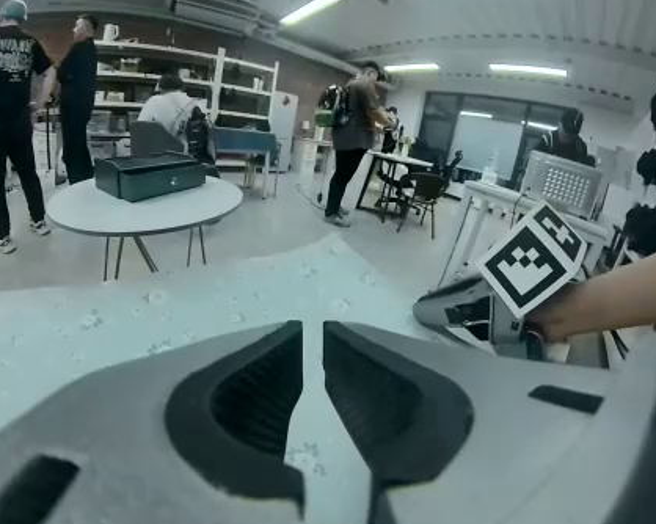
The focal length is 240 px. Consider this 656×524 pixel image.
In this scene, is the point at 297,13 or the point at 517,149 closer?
the point at 297,13

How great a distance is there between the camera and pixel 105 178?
1.312 ft

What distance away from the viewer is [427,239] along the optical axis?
98.84 inches

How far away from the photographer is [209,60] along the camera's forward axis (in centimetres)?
250.0

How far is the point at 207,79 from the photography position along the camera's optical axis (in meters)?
2.707

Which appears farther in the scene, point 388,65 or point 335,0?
point 388,65

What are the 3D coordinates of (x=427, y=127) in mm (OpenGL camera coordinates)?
(2480, 3119, -4878)

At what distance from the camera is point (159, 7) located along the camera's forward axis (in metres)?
1.715

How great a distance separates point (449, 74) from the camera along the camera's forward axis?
3900 mm

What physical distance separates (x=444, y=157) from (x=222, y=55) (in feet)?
16.722

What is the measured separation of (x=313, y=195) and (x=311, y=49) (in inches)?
119.05

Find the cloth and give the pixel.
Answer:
(47, 342)

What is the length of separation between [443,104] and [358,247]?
4.825 meters

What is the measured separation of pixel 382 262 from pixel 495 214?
11.565 ft

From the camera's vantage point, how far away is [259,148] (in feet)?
7.532

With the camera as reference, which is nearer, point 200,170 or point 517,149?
point 200,170

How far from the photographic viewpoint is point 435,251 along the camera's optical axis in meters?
2.256

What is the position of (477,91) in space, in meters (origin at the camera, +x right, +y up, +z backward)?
(3.383, 3.489, -3.823)
